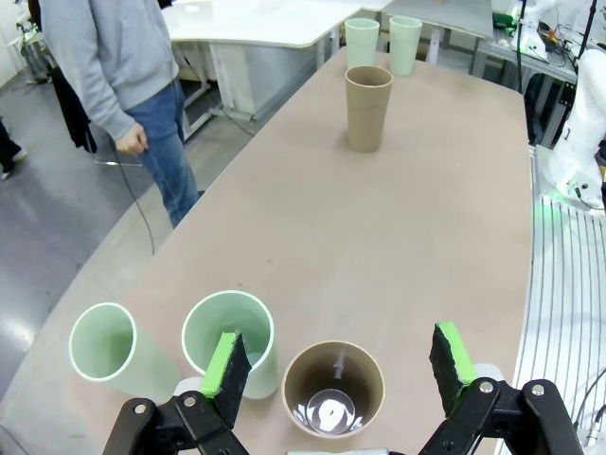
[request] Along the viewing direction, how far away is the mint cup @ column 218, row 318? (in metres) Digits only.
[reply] 0.344
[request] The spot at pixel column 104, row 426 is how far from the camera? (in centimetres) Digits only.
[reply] 37.4
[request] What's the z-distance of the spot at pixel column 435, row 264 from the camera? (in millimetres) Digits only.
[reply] 515
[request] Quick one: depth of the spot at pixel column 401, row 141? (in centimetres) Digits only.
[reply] 70.0
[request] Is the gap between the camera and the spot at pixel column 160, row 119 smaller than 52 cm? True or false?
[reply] false
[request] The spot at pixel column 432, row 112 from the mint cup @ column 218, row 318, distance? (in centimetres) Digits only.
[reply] 70.2
